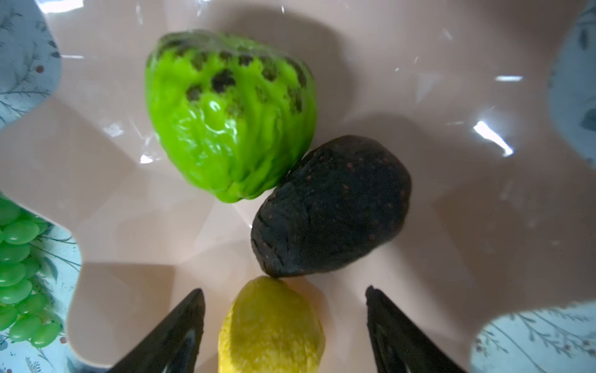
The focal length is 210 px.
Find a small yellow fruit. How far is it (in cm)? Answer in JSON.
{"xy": [271, 325], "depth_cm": 9.4}
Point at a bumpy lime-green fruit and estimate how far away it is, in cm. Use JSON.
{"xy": [229, 119], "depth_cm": 6.3}
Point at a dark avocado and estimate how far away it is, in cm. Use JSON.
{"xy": [329, 222], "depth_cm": 8.3}
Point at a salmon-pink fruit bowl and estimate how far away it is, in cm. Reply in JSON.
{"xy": [129, 200], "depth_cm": 12.7}
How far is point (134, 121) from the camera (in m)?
0.115
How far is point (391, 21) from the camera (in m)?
0.086
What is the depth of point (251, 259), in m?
0.148
